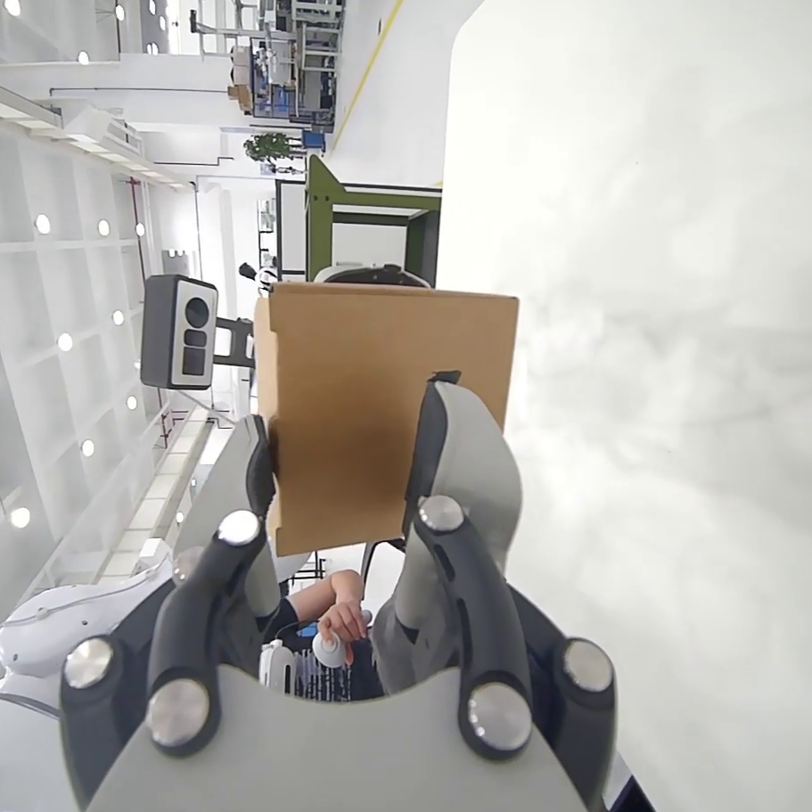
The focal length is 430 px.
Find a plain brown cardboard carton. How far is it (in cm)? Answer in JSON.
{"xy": [346, 359], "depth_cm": 13.5}
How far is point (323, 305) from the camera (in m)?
0.129
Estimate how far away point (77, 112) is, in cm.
318.8
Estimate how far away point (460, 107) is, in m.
0.496
